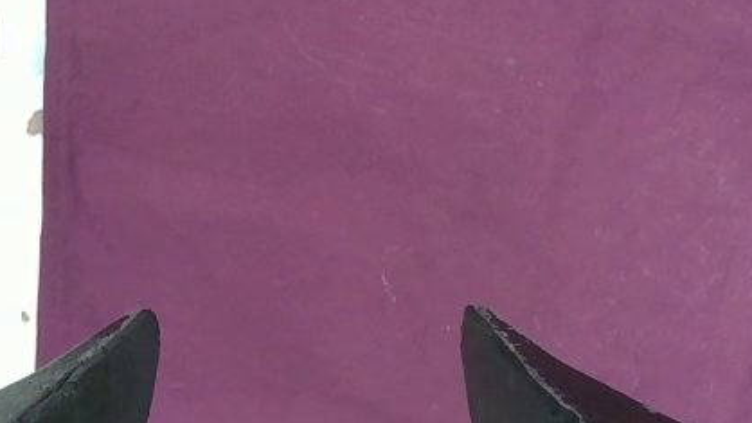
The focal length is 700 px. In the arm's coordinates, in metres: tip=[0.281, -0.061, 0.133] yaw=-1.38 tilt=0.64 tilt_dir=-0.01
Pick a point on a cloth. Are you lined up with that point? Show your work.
Cloth: pixel (540, 44)
Going straight down, the gripper lands at: (278, 200)
Offset right in the image: about 0.100 m
Offset up in the image: about 0.058 m
Image right, in the arm's axes = (cos(yaw), sin(yaw)) = (cos(-1.38), sin(-1.38)) = (0.190, -0.982)
Image up, in the arm's axes = (-sin(yaw), cos(yaw)) = (0.982, 0.190)
Move = offset right * image right + offset up * image up = 0.100 * (0.190, -0.982) + 0.058 * (0.982, 0.190) = (0.076, -0.087) m
New position = tip + move = (0.281, -0.061) + (0.076, -0.087) = (0.357, -0.148) m
Length of the move = sqrt(0.076^2 + (-0.087)^2) = 0.116 m
Lined up (within 0.02 m)? 0.116 >= 0.02, so no
